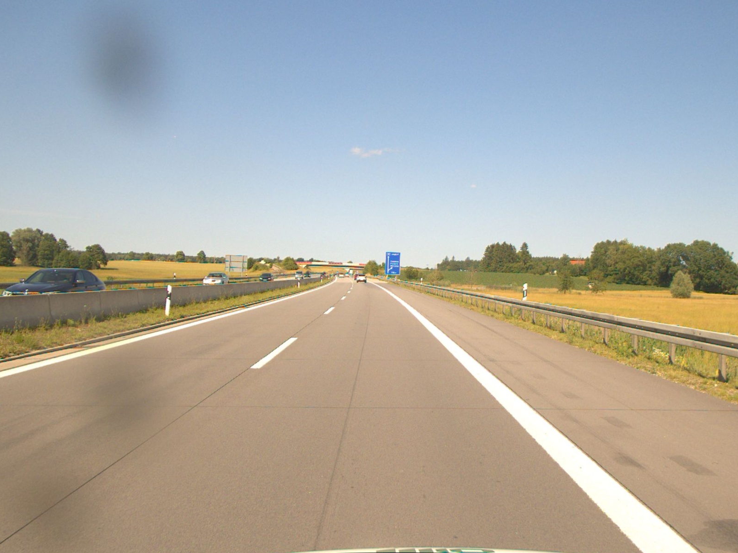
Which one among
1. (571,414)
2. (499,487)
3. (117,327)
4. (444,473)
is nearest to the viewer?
(499,487)

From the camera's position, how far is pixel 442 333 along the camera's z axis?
19651 millimetres

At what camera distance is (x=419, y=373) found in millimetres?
11802

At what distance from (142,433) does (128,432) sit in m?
0.17

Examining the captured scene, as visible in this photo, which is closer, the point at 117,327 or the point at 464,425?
the point at 464,425

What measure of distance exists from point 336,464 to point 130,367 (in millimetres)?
7371

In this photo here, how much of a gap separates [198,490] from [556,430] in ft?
12.1

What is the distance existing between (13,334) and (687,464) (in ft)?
46.0

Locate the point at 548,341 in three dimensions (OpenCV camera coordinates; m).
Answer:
(4.26, 1.47, 17.53)

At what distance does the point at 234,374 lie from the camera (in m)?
11.5

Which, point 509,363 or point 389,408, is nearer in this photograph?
point 389,408

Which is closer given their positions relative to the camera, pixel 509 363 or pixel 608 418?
pixel 608 418

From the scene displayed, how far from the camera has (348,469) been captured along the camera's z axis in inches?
232

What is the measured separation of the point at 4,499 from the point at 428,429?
12.6 feet

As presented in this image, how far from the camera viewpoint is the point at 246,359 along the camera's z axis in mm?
13708

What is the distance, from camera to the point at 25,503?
4995mm

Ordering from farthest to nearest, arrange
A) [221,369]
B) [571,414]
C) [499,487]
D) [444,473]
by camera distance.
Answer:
[221,369] → [571,414] → [444,473] → [499,487]

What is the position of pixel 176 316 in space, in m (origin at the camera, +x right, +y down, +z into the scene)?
(-6.49, 1.29, 25.38)

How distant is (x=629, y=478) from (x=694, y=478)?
47 centimetres

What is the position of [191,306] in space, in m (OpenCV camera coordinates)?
(-7.17, 1.15, 30.41)

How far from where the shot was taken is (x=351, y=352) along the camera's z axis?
1497 cm

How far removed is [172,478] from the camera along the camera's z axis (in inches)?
224

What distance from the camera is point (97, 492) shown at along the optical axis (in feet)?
17.5
